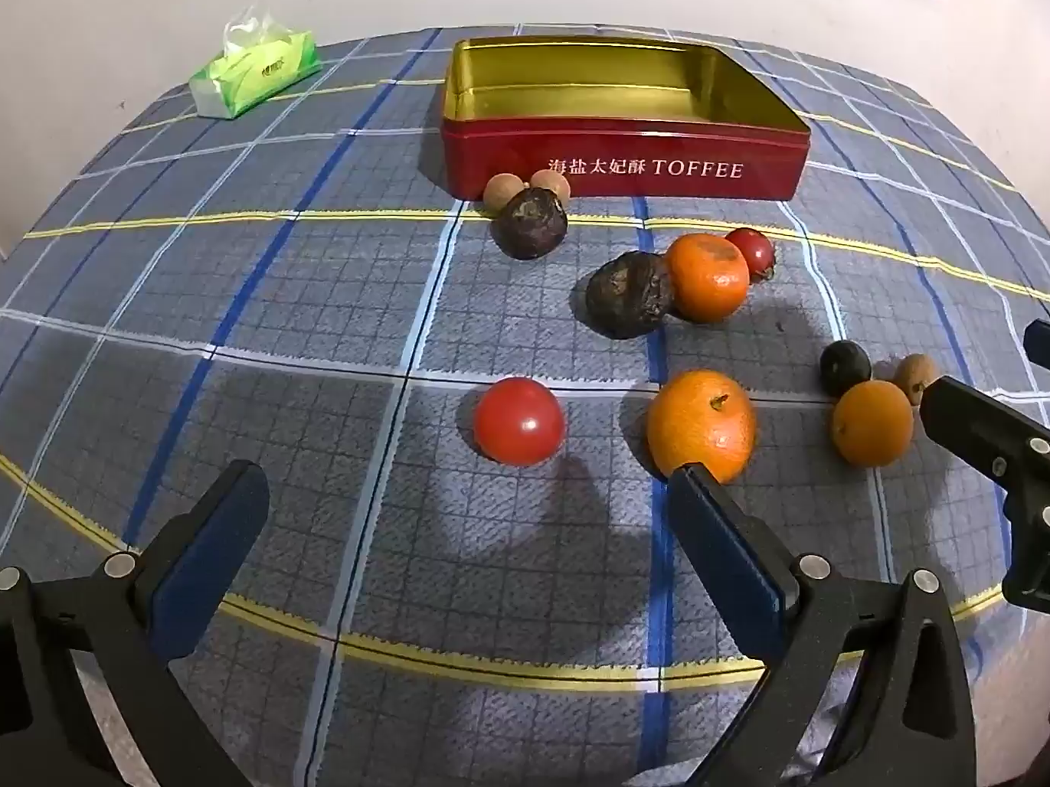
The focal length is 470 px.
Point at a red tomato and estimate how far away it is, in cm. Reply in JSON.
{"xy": [517, 421], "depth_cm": 15.0}
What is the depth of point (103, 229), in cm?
32.2
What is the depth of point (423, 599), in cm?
13.6
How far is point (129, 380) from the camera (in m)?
0.207
